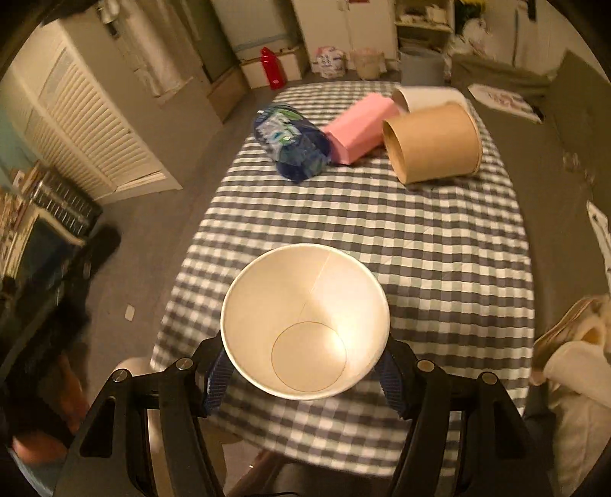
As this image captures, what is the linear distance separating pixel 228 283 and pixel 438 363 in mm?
210

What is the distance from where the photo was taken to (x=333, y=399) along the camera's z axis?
0.162 m

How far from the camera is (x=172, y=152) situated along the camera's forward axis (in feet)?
3.396

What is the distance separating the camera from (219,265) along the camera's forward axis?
0.246 metres

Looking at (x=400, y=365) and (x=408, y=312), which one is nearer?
(x=400, y=365)

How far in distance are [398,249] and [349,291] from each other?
120mm

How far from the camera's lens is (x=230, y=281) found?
23.4 centimetres

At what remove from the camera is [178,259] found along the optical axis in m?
0.943

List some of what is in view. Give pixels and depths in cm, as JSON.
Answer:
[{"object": "checked tablecloth", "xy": [439, 237], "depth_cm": 20.2}, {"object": "white paper cup", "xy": [306, 321], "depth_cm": 12.6}, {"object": "pink box", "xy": [359, 126], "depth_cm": 23.1}, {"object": "blue bottle", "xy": [294, 145], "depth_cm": 22.2}]

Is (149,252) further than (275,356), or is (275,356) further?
(149,252)

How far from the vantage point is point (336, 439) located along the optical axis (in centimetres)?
14.5

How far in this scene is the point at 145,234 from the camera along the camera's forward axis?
108.7 cm

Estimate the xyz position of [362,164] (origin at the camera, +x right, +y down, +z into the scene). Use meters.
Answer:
(0.069, -0.112, 0.264)

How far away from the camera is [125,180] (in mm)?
1205

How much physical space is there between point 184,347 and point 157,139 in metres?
1.172

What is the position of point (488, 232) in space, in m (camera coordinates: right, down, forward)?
(0.188, -0.025, 0.189)

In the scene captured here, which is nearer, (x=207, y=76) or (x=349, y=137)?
(x=349, y=137)

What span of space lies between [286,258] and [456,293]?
0.159 meters
